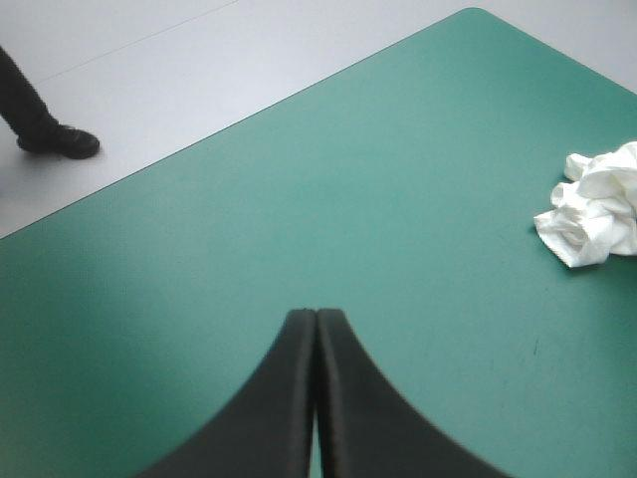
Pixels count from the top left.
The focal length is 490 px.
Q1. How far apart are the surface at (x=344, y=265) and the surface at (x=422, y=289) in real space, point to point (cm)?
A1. Around 9.6 cm

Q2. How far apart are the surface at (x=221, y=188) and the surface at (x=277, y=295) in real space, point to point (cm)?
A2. Around 18.8 cm

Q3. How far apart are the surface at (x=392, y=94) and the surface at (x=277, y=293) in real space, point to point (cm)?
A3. Around 38.6 cm

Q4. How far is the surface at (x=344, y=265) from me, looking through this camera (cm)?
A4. Around 60.0 cm

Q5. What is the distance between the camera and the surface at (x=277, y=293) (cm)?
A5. Around 58.2 cm

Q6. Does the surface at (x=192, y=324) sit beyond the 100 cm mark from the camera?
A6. Nope

